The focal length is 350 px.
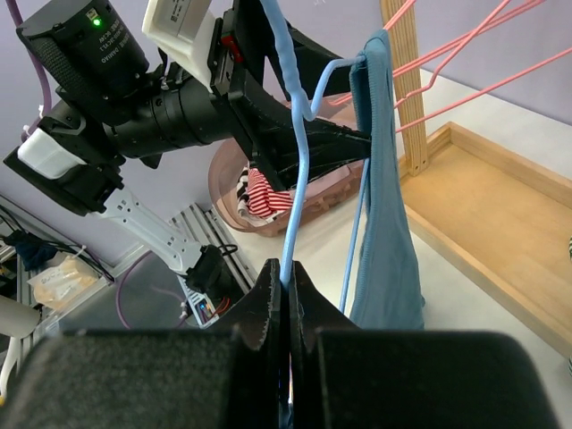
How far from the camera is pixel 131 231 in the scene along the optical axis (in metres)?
0.573

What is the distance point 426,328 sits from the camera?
0.586 m

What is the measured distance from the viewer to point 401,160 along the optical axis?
0.750 meters

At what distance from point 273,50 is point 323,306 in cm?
24.6

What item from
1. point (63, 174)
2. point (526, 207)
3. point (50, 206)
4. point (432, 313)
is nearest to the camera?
point (63, 174)

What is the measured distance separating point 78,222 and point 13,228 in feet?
0.419

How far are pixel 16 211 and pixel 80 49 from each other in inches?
27.19

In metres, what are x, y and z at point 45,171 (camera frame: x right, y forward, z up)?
(-0.309, 0.438, 0.060)

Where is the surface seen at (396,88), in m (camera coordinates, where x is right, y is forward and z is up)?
(0.183, 0.596, 0.223)

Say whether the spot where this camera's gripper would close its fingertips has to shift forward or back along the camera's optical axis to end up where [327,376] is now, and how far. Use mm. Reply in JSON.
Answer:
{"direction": "back", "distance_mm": 116}

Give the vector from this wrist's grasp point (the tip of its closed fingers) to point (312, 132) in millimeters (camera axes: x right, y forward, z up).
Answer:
(17, 86, 77)

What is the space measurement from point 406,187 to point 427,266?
195 millimetres

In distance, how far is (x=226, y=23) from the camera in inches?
9.08

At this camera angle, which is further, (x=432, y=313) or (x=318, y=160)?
(x=432, y=313)

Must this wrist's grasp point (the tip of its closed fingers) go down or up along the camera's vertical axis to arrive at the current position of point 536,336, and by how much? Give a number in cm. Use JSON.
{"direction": "down", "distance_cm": 16.0}

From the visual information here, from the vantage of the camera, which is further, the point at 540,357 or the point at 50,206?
the point at 50,206

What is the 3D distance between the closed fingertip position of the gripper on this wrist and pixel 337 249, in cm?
59.9

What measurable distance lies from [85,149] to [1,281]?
1002 mm

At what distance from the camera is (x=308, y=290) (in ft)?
0.342

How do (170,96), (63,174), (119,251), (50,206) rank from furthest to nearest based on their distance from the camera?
(119,251), (50,206), (63,174), (170,96)

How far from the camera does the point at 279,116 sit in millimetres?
221

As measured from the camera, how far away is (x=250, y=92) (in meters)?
0.209

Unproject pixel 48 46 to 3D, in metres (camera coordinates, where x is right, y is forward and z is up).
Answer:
(-0.148, 0.213, 0.106)

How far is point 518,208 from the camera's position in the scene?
647mm

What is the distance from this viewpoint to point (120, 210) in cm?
54.4

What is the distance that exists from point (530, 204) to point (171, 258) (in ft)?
2.192

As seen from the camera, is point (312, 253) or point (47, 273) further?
point (47, 273)
